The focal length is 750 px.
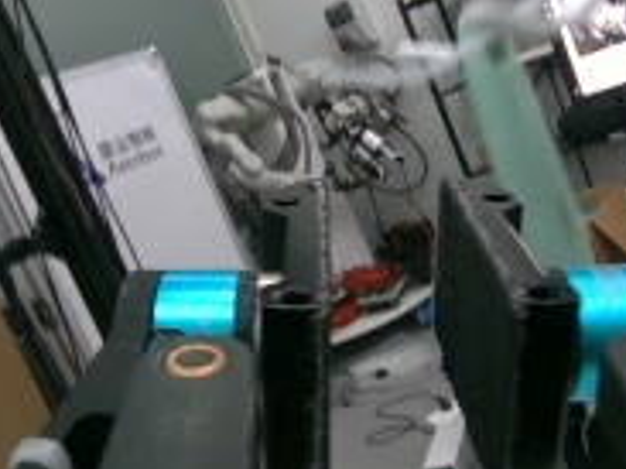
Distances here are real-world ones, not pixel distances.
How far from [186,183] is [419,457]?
114.2 centimetres

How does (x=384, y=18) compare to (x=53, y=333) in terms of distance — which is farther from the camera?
(x=384, y=18)

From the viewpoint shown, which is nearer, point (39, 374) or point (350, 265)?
point (39, 374)

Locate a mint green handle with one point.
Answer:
[521,131]

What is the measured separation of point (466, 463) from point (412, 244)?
160.7 cm

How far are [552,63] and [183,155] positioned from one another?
1474 mm

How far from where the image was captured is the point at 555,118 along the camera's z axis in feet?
9.649

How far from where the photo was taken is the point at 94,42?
10.325ft

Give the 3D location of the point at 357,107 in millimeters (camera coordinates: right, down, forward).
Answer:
(188, -541, 3169)

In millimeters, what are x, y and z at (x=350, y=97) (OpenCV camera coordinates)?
(161, -592, 3207)

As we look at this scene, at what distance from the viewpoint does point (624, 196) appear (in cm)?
258.4

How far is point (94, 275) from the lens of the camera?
1.453 m

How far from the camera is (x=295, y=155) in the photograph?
115.73 inches

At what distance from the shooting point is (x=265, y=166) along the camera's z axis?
2879 millimetres

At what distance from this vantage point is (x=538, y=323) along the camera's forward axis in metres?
0.077

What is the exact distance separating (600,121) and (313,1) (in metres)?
1.434

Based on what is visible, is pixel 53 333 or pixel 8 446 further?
pixel 53 333

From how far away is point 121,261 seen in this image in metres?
1.473
